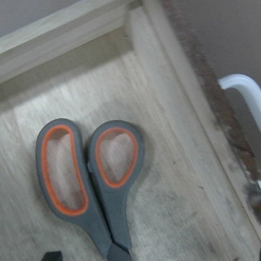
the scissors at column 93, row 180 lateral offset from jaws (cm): left: 4.3
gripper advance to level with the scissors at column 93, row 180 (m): 0.075
